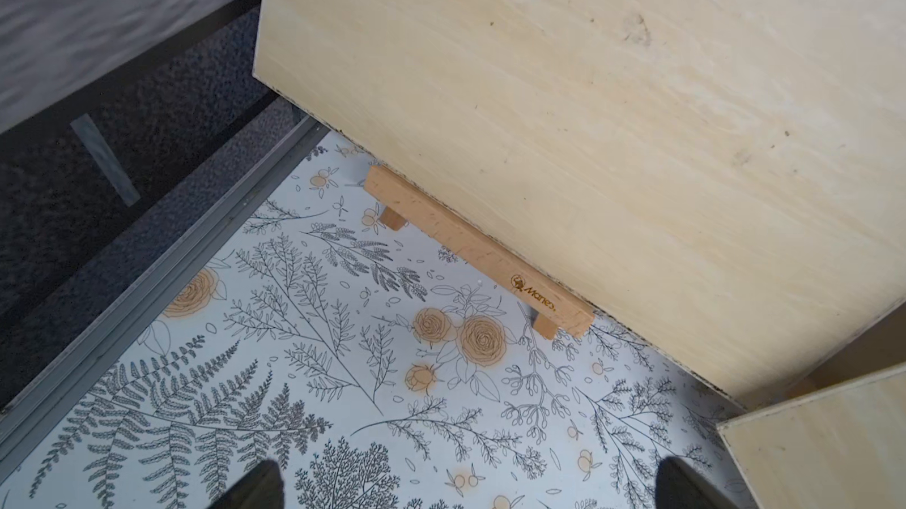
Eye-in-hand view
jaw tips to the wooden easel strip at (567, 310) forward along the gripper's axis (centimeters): 15.9
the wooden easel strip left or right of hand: right
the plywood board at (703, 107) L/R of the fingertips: right
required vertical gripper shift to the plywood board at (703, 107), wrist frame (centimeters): up 6.2
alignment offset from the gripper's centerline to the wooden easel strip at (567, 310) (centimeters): right 7.1, down 6.3
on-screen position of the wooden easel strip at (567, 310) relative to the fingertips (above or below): above
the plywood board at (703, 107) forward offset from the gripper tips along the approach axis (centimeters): 16.0
